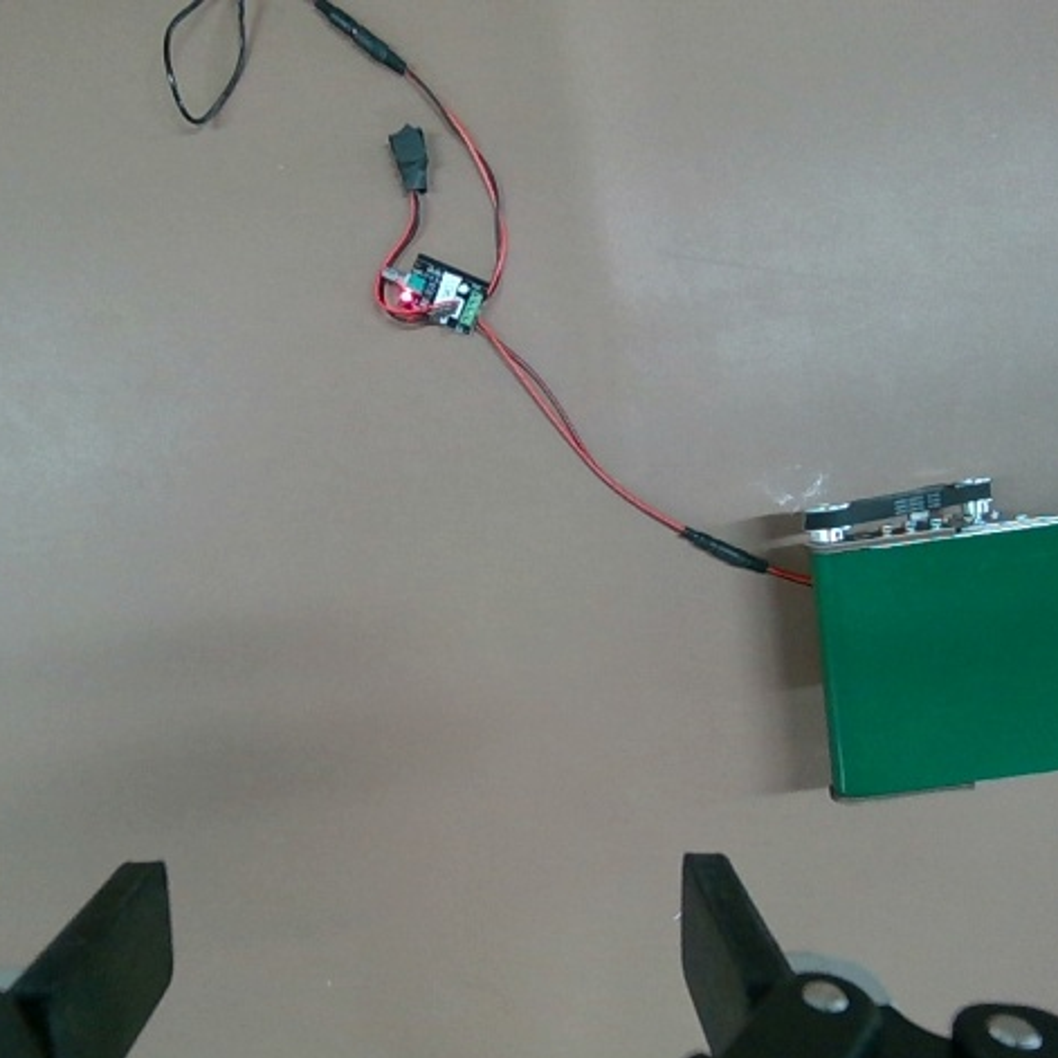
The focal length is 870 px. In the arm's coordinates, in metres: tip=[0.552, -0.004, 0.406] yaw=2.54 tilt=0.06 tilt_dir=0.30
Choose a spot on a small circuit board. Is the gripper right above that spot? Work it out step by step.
Small circuit board: at (457, 293)
Going straight down, the gripper lands at: (492, 560)
Gap right in the image ~ -0.018 m
Gap up in the image ~ 0.170 m
Image right, in the arm's axes = (cos(yaw), sin(yaw)) = (cos(2.54), sin(2.54)) = (-0.824, 0.566)
Image up, in the arm's axes = (-sin(yaw), cos(yaw)) = (-0.566, -0.824)
Move = gap right * image right + gap up * image up = -0.018 * (-0.824, 0.566) + 0.170 * (-0.566, -0.824) = (-0.081, -0.150) m
New position = tip + move = (0.552, -0.004) + (-0.081, -0.150) = (0.471, -0.154) m
Distance to move = sqrt((-0.081)**2 + (-0.150)**2) = 0.170 m
Lined up (within 0.02 m)? 0.170 >= 0.02, so no
